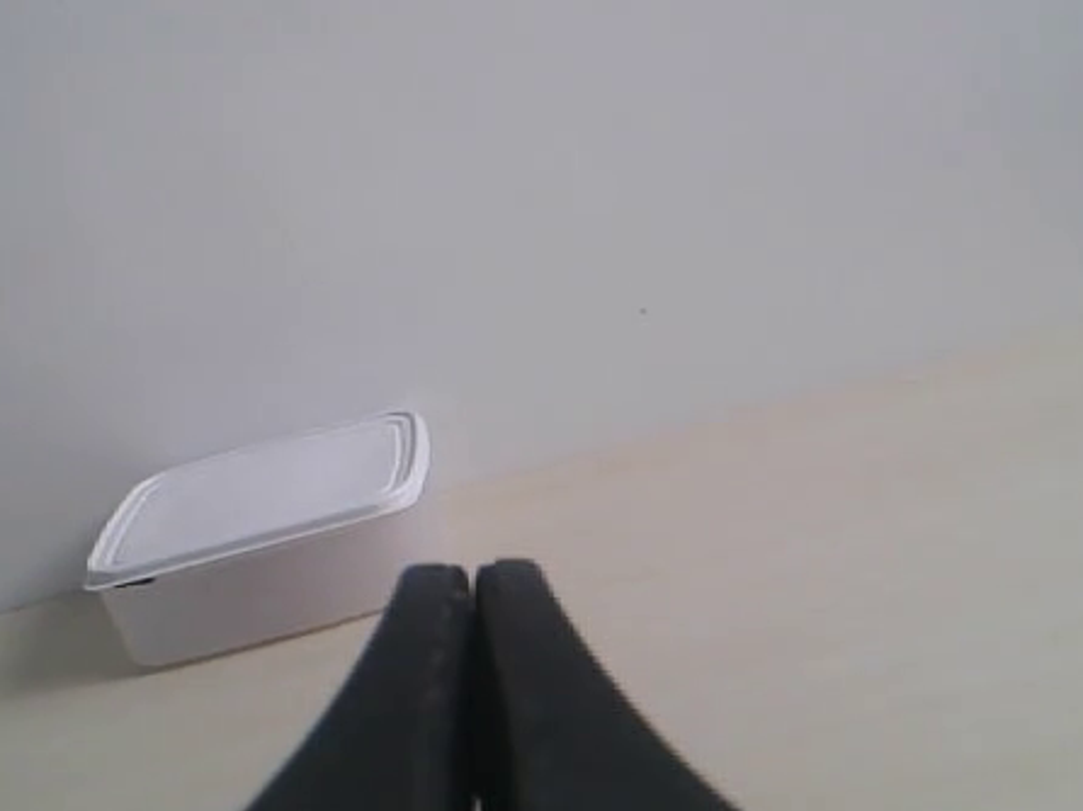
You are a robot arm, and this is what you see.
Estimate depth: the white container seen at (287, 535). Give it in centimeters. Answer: 60.8 cm
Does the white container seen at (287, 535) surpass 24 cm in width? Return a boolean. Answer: false
